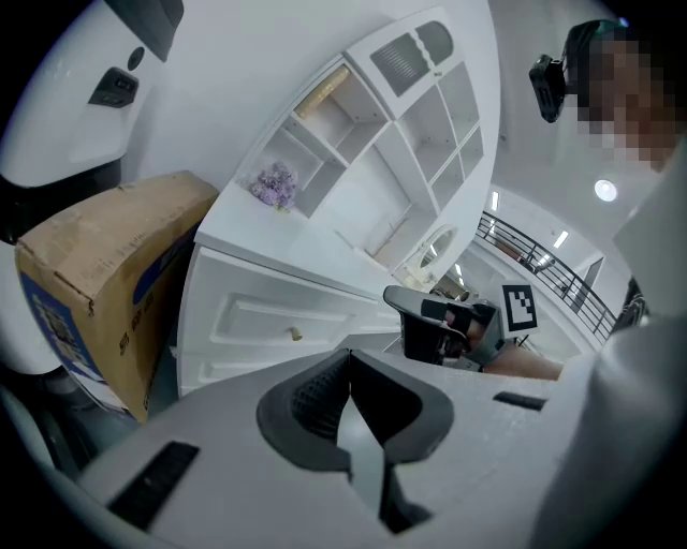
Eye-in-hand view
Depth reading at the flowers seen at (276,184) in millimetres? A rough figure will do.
397 mm
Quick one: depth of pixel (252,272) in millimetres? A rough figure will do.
188 mm
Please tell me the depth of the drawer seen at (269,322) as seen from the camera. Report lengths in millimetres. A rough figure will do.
252 mm
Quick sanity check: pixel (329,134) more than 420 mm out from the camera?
yes
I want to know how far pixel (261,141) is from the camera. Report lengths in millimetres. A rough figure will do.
342 mm
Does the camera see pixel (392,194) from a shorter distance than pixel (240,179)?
no
